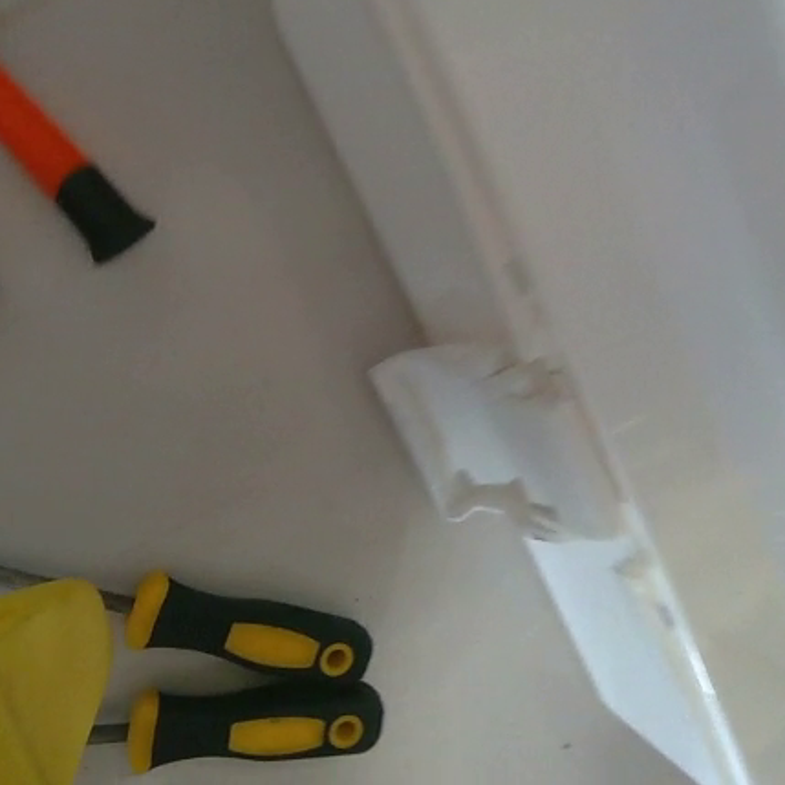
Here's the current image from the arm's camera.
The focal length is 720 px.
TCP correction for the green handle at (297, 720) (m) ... left: 0.041 and down: 0.086
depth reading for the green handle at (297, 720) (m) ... 0.175
